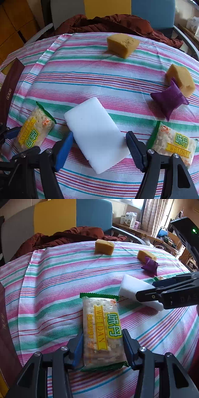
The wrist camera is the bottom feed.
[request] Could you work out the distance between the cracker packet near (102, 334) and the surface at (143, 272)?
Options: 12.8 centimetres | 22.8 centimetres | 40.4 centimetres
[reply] 22.8 centimetres
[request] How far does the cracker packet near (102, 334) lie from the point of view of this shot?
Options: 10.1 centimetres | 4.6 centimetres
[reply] 10.1 centimetres
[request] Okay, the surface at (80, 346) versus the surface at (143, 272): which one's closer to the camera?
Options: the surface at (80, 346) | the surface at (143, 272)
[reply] the surface at (80, 346)
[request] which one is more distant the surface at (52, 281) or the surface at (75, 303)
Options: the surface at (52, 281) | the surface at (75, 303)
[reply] the surface at (52, 281)
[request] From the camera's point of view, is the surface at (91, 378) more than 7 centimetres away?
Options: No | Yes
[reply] Yes
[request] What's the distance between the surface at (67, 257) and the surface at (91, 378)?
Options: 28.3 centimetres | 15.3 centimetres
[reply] 28.3 centimetres
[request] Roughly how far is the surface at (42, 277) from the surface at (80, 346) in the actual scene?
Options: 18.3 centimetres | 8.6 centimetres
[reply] 18.3 centimetres
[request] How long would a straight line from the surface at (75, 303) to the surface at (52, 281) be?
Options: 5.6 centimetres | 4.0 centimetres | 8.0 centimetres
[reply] 8.0 centimetres
